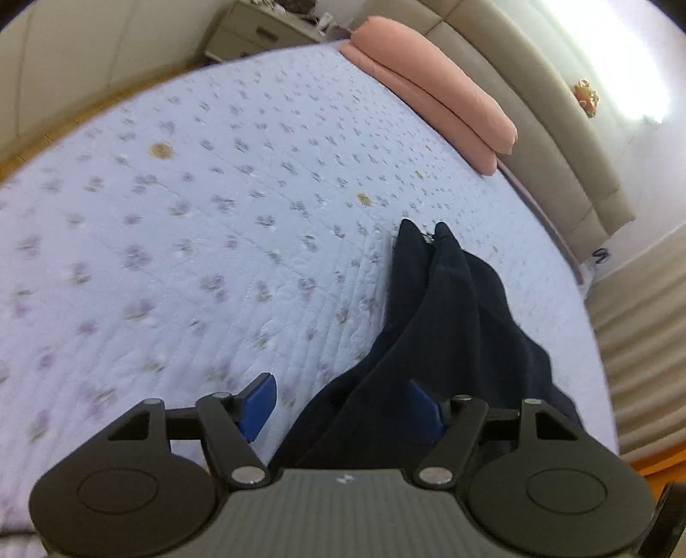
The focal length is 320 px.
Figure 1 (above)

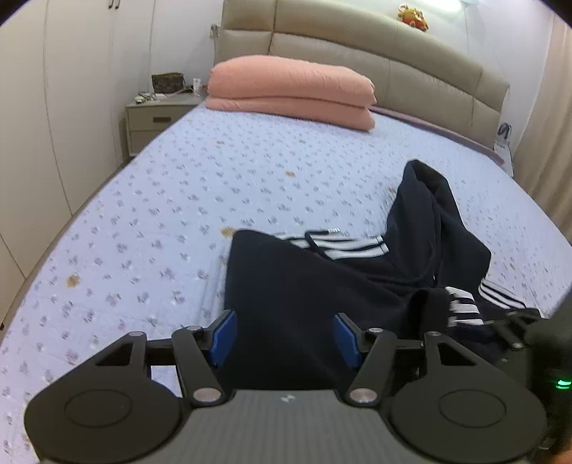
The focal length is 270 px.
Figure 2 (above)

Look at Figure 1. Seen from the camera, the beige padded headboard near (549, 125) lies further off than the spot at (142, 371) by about 102.3 cm.
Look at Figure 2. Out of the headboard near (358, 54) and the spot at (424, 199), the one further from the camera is the headboard near (358, 54).
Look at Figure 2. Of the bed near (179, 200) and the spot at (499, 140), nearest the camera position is the bed near (179, 200).
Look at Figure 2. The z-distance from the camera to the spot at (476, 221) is 52.0 cm.
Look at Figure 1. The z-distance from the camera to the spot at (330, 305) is 23.0 cm.
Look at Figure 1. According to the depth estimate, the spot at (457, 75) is 73.7 cm from the camera.
